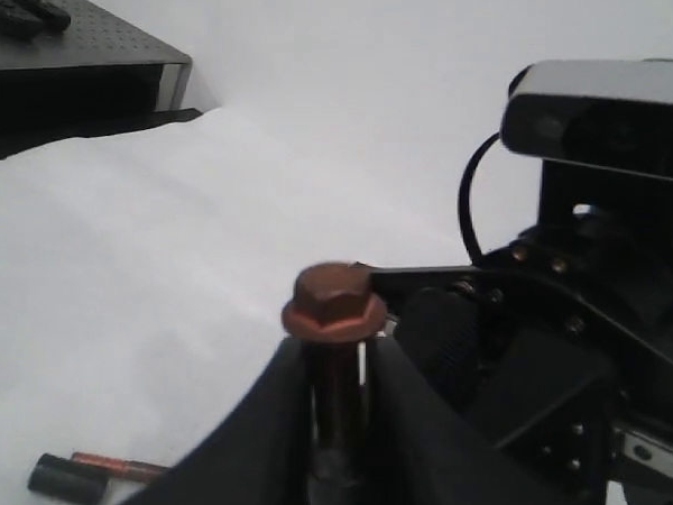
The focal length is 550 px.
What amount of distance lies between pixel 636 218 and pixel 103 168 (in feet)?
1.63

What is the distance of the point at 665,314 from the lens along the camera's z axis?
0.574 ft

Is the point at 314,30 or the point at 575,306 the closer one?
the point at 575,306

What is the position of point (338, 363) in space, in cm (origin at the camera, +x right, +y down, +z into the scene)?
(0.0, 2.0, 10.3)

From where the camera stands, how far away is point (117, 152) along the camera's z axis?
589 millimetres

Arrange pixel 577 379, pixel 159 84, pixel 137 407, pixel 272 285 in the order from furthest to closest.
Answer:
1. pixel 159 84
2. pixel 272 285
3. pixel 137 407
4. pixel 577 379

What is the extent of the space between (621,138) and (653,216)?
3.7 centimetres

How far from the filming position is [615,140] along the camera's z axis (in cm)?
15.7

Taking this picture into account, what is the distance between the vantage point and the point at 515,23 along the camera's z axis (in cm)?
62.7

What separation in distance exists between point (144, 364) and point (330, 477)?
0.29 m

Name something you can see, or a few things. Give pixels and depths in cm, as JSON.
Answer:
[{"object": "copper-coloured bolt", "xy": [332, 309], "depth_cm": 9.8}]

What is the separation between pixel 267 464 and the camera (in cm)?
7.2

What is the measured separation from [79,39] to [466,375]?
679 mm

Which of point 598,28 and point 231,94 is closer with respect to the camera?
point 598,28

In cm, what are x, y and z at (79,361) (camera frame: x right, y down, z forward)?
(-15.9, 6.7, 34.7)

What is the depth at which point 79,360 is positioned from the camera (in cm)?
34.8

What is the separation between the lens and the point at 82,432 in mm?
310

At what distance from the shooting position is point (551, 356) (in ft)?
0.51
